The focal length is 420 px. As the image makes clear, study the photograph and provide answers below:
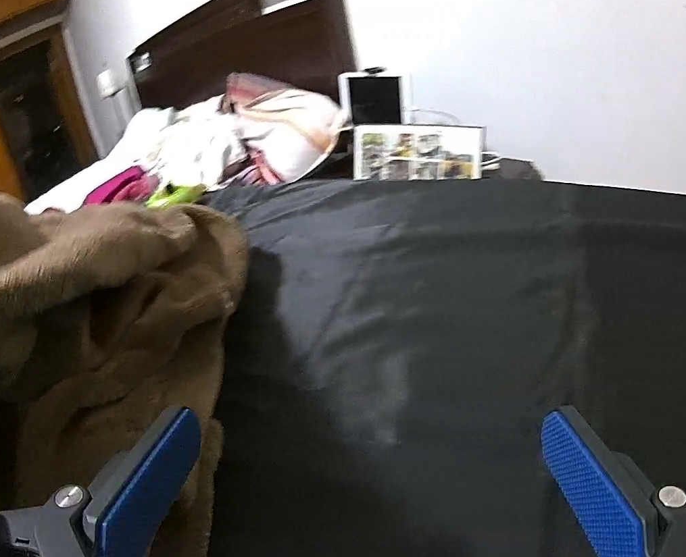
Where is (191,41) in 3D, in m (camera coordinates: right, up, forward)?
(-0.658, 1.004, 1.478)

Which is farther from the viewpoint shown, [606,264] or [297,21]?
[297,21]

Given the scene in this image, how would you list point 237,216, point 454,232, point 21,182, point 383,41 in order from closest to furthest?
point 454,232
point 237,216
point 383,41
point 21,182

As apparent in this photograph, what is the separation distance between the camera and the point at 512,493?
0.156 m

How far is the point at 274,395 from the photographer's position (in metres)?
0.233

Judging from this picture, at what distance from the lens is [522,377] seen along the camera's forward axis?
0.206 metres

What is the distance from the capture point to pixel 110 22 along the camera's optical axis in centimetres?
194.9

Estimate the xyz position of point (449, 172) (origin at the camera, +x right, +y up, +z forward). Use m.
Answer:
(0.202, 0.203, 0.759)

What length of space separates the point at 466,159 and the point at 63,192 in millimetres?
1553

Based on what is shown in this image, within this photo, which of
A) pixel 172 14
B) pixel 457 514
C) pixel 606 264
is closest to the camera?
pixel 457 514

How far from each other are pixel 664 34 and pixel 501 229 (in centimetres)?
67.7

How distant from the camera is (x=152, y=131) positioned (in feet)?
4.601

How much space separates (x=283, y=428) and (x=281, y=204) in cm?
28.2

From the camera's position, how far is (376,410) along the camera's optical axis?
211mm

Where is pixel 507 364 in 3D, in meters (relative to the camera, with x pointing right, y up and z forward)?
(0.091, -0.048, 0.215)

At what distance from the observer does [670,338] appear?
193 mm

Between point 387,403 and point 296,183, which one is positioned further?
point 296,183

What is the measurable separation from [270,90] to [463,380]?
48.64 inches

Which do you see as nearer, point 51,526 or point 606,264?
point 51,526

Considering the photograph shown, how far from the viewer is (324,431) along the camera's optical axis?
20.6cm

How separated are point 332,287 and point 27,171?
144.83 inches

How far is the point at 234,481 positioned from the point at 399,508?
0.274 ft

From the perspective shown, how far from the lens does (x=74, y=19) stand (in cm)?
233.3
